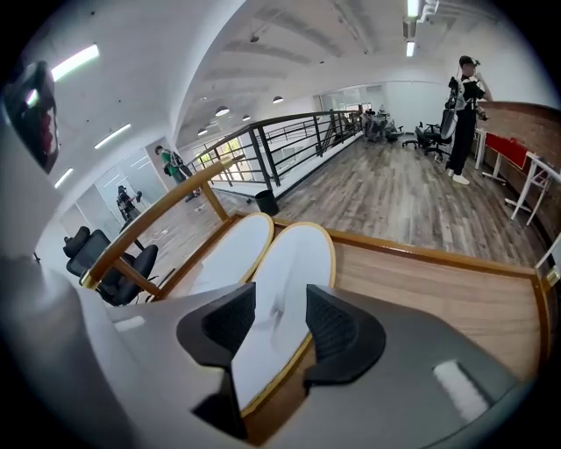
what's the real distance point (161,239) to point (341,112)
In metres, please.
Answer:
5.067 metres.
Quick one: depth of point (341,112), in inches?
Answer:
107.8 inches.
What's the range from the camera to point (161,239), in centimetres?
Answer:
200.0 centimetres.
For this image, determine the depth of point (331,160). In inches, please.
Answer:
98.7 inches.
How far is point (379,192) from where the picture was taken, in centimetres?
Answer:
129.4 centimetres.
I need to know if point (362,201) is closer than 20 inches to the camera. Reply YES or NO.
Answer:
NO.
